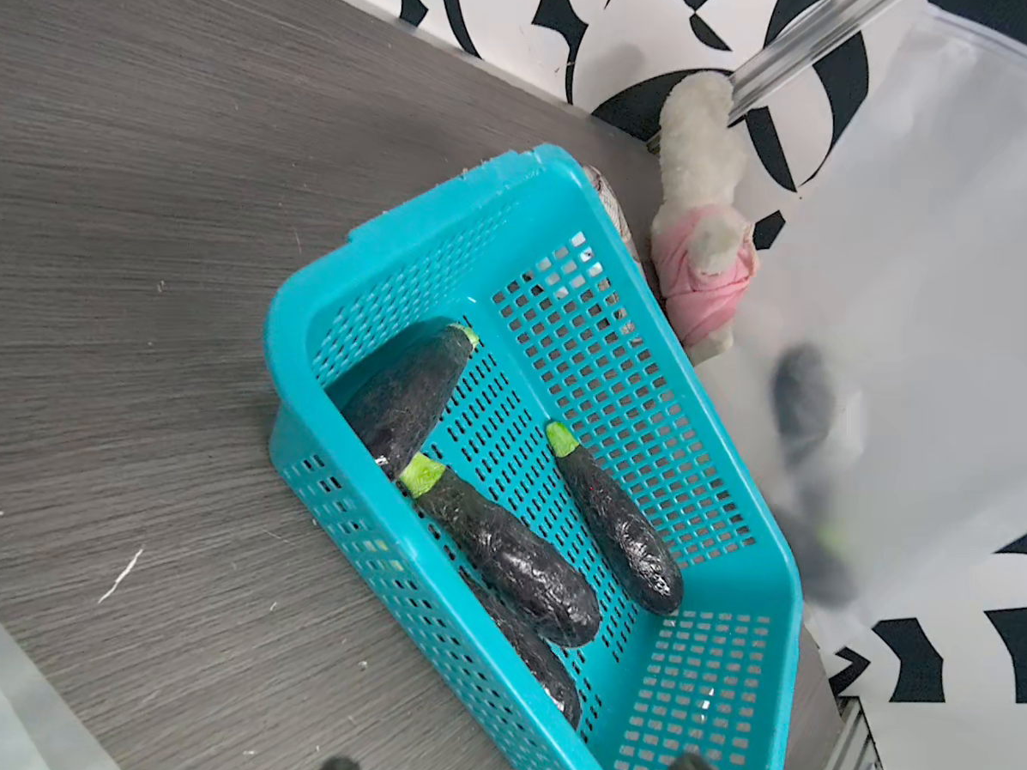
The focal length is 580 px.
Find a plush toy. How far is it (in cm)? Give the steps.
Pixel: (703, 252)
Edges: (652, 222), (738, 212)
Size in pixels = √((738 - 652)² + (222 - 212)²) = 87 px
Real size ≈ 8.6 cm
Depth = focal length · real size / size in pixels = 580 · 8.6 / 87 = 57.3 cm
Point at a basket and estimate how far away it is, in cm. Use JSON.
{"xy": [503, 256], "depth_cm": 37.7}
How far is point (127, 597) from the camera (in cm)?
22.5
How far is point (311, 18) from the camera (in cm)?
38.1
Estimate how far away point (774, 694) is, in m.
0.357
